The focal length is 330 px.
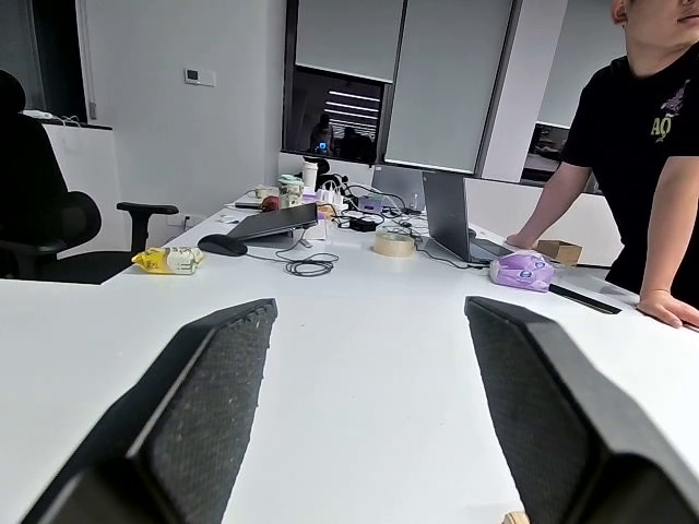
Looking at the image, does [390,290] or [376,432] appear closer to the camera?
[376,432]

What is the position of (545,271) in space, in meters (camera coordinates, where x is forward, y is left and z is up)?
(0.754, -0.416, 0.029)

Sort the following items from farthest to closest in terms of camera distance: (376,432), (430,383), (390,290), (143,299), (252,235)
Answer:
(252,235) > (390,290) > (143,299) > (430,383) > (376,432)

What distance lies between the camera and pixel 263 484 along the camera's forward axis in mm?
242

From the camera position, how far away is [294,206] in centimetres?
107.4

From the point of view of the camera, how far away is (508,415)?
0.075m

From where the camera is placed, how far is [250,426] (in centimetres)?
8.3

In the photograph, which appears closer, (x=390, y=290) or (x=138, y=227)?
(x=390, y=290)

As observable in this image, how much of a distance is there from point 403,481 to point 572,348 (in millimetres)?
239

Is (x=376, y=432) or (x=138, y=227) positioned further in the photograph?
(x=138, y=227)

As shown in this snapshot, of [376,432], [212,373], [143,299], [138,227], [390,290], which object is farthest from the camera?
[138,227]

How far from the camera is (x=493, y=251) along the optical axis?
41.42 inches

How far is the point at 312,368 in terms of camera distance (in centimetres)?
38.0

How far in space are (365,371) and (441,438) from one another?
113 millimetres

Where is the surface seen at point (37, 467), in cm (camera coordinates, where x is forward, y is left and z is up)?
(22.7, 22.7, -12.8)

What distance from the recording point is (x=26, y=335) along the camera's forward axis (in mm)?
365

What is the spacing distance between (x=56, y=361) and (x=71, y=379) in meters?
0.039

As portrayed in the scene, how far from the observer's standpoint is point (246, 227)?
0.889 meters

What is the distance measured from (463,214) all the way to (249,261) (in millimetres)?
573

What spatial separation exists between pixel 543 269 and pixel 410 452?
0.621m

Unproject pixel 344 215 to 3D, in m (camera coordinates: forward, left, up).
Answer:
(1.319, 0.068, 0.274)

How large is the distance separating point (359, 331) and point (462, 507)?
0.863 ft

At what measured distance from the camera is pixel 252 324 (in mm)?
84
